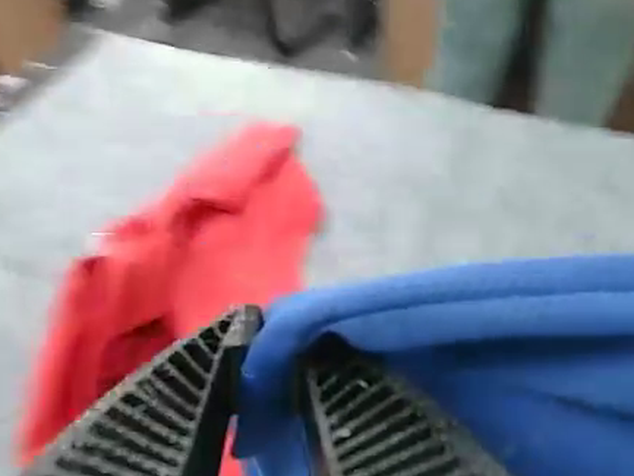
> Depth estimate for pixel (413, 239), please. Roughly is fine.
46 centimeters
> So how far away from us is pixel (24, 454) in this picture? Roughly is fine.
37 centimeters
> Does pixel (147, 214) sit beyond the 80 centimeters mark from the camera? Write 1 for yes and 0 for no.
0
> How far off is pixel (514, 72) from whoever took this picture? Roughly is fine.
110 centimeters
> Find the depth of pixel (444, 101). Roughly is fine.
55 centimeters
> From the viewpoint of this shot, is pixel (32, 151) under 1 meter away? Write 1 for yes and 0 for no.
1
